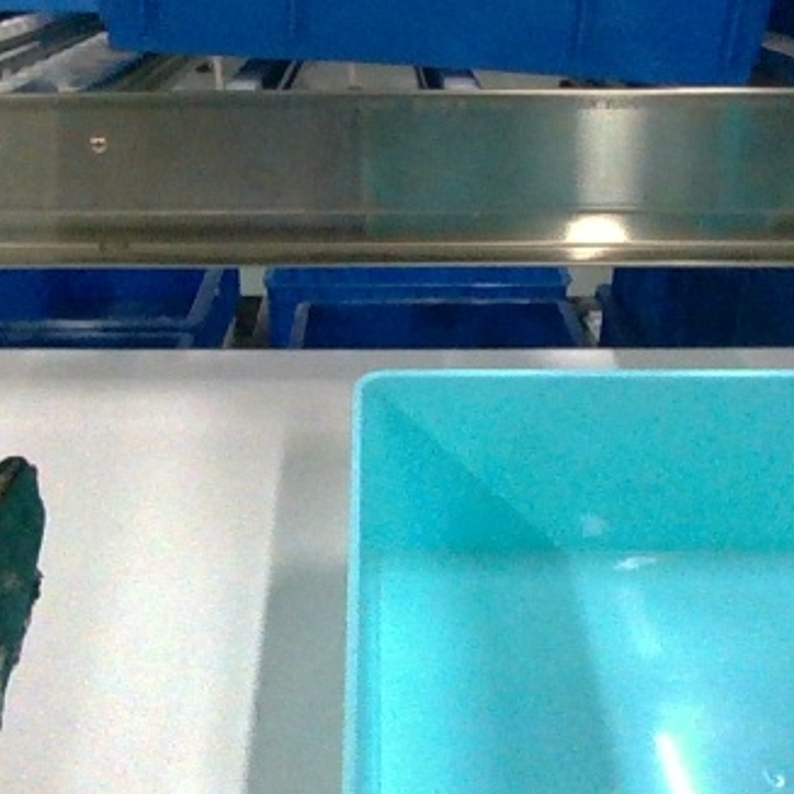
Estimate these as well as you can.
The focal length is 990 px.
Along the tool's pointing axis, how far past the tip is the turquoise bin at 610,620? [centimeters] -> 20.9cm
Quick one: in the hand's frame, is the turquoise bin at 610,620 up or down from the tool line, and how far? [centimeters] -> down: 27.6cm
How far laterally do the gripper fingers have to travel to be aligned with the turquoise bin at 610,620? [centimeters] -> right: 10.1cm
